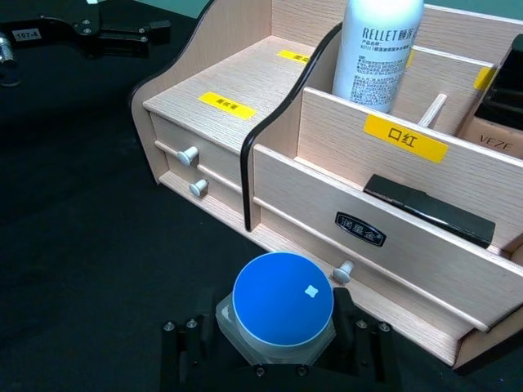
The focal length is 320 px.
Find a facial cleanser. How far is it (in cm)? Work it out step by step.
Position in the image: (380, 49)
Opposite edges: (340, 40), (408, 57)
Apparent size = √((408 − 340)² + (57 − 40)²) = 70 px
True size ≈ 4.2 cm
Depth = focal length × true size / apparent size = 320 × 4.2 / 70 = 19.2 cm
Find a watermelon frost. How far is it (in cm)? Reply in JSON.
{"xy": [282, 298], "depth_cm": 16.9}
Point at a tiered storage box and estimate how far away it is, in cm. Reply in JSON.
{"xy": [246, 73], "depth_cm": 28.3}
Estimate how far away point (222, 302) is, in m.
0.189
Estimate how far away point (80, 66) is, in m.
0.480
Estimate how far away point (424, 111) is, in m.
0.236
